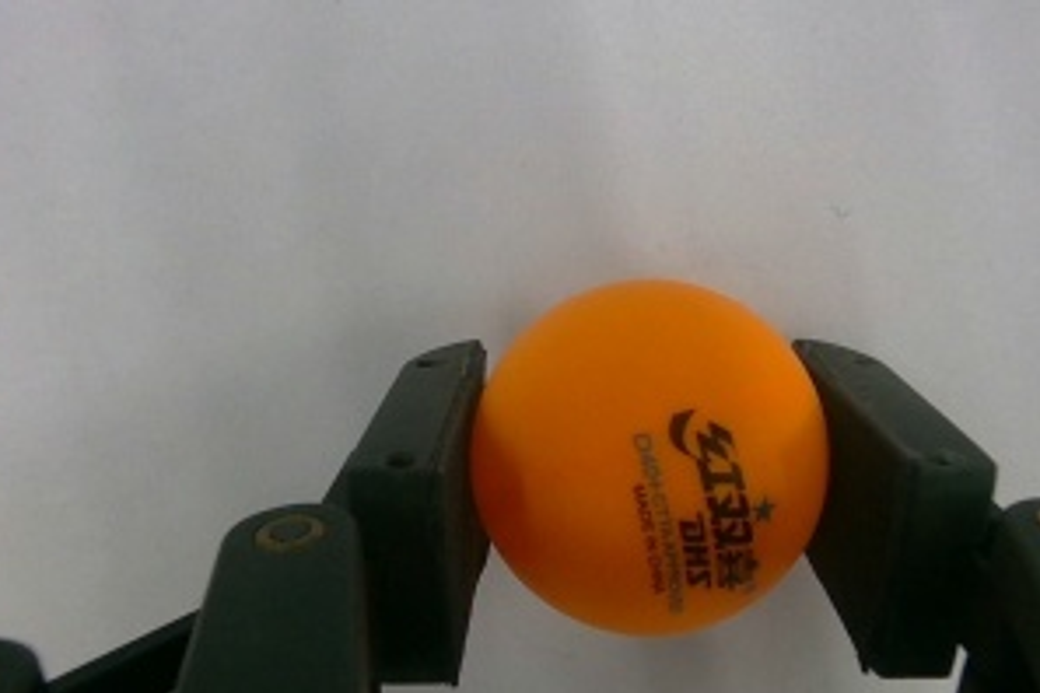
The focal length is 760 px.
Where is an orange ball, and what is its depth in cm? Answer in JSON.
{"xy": [649, 435], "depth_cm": 7.6}
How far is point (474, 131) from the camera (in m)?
0.106
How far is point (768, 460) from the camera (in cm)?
7.6
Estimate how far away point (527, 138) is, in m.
0.105
